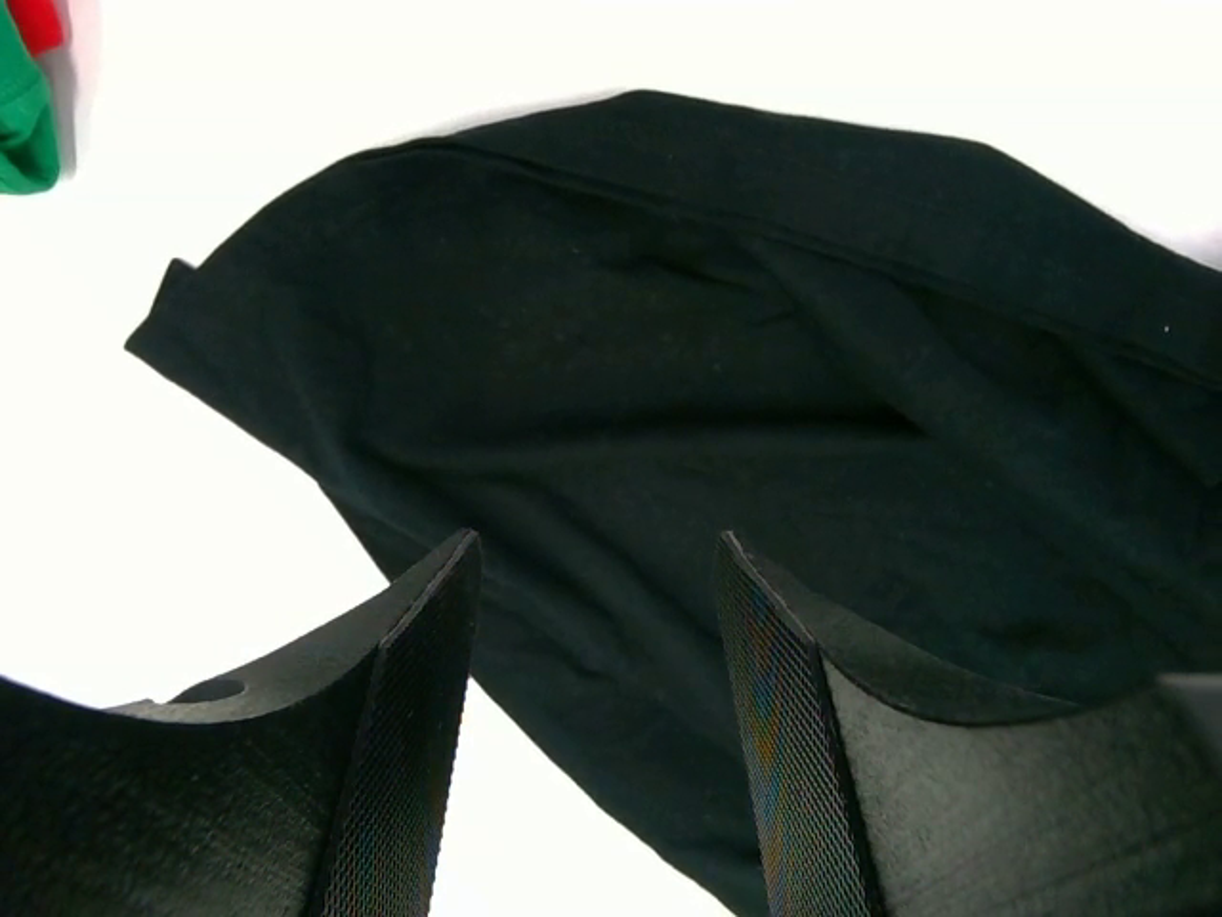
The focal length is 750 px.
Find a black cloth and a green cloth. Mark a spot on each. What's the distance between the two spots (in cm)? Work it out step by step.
Black cloth: at (600, 335), depth: about 27.5 cm
Green cloth: at (31, 100), depth: about 23.3 cm
Offset in the image plane: about 19.0 cm
Depth offset = 27.5 - 23.3 = 4.2 cm
Total distance = sqrt(offset in the image plane^2 + depth offset^2) = sqrt(19.0^2 + 4.2^2) = 19.5 cm
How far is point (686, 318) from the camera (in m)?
0.27
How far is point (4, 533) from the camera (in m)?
0.30
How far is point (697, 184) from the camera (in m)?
0.25
